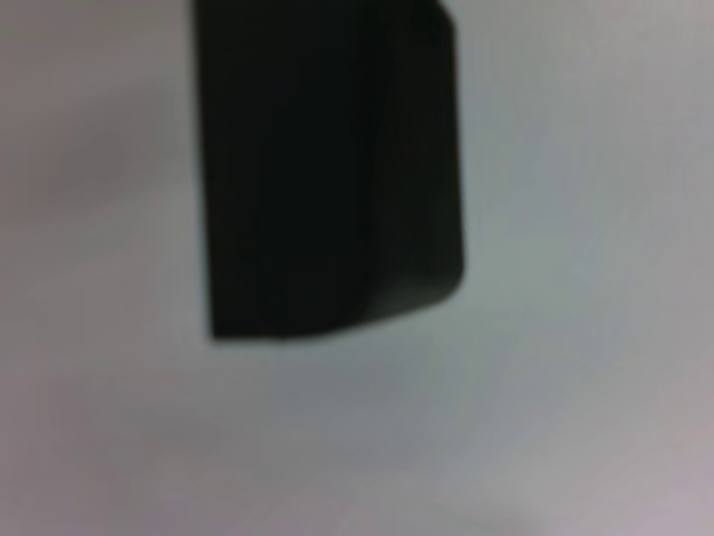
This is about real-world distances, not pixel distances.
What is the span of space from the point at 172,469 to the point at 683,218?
16.7cm

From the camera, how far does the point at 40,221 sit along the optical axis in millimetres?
211

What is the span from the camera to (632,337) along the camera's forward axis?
198mm

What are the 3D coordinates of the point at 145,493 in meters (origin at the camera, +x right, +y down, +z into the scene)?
(-0.058, 0.062, 0.194)

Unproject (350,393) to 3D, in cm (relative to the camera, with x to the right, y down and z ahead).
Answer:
(0.0, 3.5, 19.8)

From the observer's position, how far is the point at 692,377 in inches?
7.71

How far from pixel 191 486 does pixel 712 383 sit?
0.151 metres

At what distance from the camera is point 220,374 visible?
0.200 m

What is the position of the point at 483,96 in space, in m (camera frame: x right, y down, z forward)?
(0.042, -0.055, 0.215)

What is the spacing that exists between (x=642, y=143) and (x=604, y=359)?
0.222ft

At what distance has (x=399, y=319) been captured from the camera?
201 mm

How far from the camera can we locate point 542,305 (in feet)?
0.659

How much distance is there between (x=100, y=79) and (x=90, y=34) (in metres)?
0.017

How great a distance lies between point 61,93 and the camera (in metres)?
0.219

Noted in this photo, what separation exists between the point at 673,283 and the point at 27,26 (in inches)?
8.59

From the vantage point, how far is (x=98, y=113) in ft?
0.713

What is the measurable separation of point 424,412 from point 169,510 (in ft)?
0.253

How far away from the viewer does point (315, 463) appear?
19.4 centimetres
